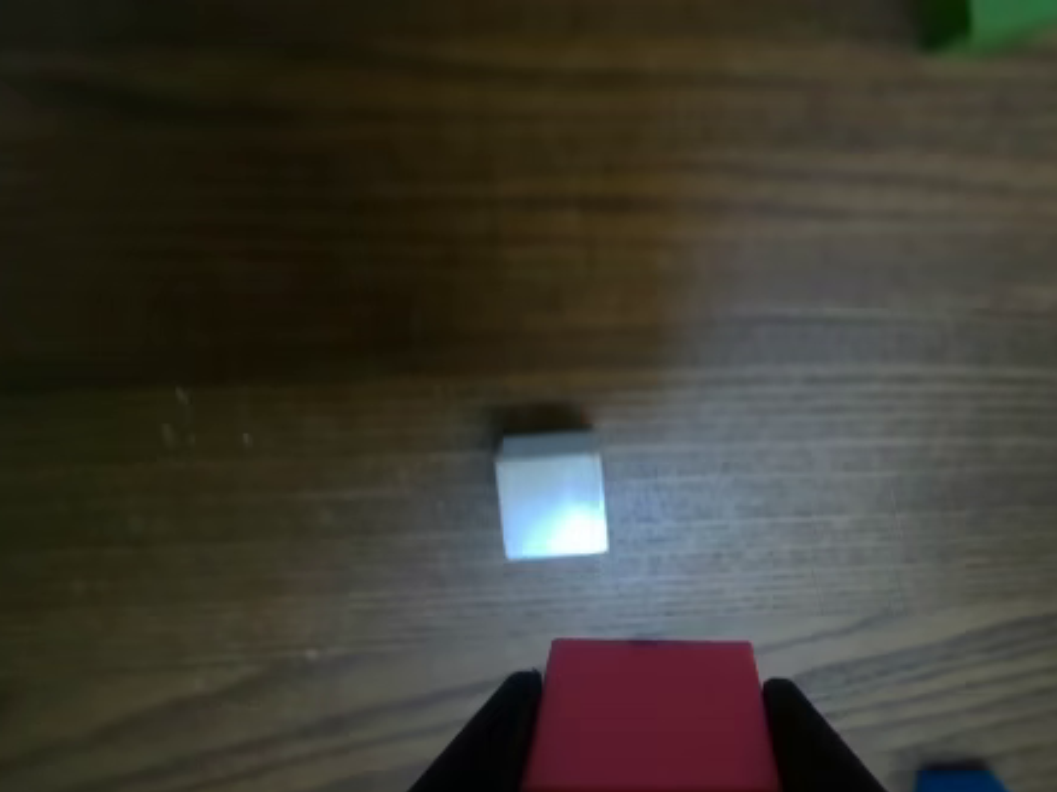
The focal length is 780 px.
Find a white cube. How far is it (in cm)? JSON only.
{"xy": [547, 460], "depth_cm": 19.2}
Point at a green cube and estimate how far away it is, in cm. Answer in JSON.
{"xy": [954, 37], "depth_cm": 19.0}
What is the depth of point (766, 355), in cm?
21.8
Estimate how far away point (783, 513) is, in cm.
22.8
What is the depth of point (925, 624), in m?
0.240
